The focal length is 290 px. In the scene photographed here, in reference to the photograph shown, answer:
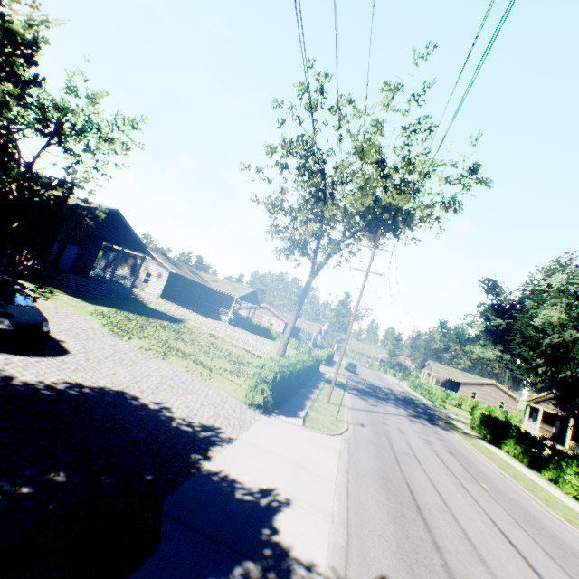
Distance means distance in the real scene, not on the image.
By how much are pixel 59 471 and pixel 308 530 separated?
4.87m

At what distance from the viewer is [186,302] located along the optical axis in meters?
40.4

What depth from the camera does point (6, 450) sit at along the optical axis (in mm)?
5129

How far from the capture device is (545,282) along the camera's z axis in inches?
704

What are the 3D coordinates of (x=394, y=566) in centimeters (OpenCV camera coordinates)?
(212, 558, 582)

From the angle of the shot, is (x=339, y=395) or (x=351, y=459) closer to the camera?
(x=351, y=459)

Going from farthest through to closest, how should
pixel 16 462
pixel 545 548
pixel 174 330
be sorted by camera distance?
pixel 174 330
pixel 545 548
pixel 16 462

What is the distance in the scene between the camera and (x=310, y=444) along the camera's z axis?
10.7m

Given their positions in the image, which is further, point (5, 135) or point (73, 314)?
point (73, 314)

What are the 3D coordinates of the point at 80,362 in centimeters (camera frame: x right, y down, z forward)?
(-706, 245, 976)

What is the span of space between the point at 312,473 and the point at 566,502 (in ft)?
49.6

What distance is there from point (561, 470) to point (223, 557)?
22.0 metres

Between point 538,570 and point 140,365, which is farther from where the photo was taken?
point 140,365

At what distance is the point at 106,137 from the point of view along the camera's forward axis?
118ft

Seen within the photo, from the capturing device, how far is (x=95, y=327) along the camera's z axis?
556 inches

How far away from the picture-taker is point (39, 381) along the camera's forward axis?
25.1 ft

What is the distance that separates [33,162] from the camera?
114ft

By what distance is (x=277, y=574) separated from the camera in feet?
15.4

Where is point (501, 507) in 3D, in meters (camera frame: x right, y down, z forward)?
(7.98, 8.21, 10.88)

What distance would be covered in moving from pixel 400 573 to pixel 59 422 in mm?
7765

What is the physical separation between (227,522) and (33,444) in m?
3.97

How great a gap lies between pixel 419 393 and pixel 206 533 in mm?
52815

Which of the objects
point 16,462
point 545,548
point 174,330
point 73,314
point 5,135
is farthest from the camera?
point 174,330
